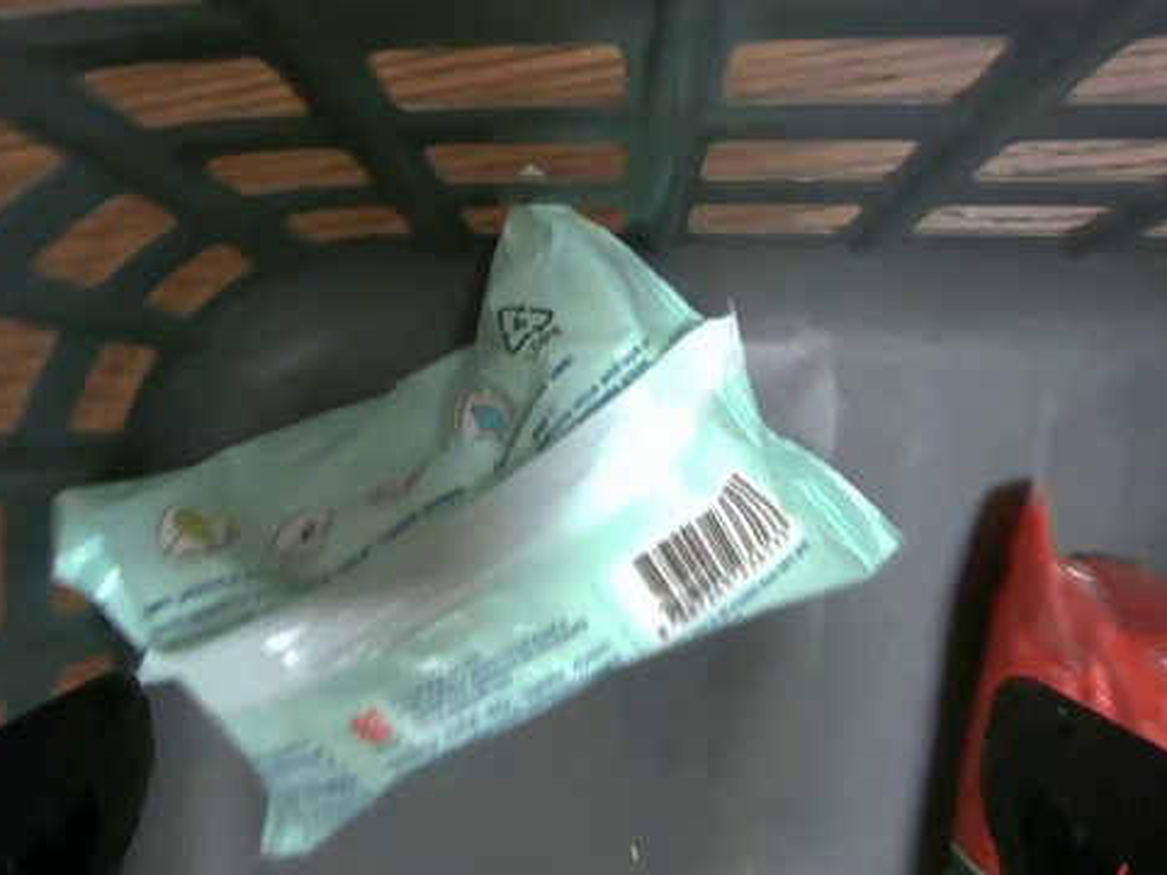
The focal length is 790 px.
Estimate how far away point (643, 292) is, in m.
0.123
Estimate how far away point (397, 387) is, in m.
0.149
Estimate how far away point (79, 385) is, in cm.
12.8
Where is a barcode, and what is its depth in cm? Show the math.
Pixel: (716, 550)
Endpoints: (657, 600), (772, 498)
Apparent span = √((772 − 657)² + (600 − 498)²) = 154 px
Actual span ≈ 2.4 cm
Distance from the camera = focal length × actual span / apparent span = 790 × 2.4 / 154 = 12.3 cm
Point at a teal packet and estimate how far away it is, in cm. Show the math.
Pixel: (193, 545)
Endpoints: (98, 601), (639, 261)
Apparent span = √((639 − 98)² + (601 − 261)²) = 639 px
Actual span ≈ 10.7 cm
Distance from the camera = focal length × actual span / apparent span = 790 × 10.7 / 639 = 13.2 cm
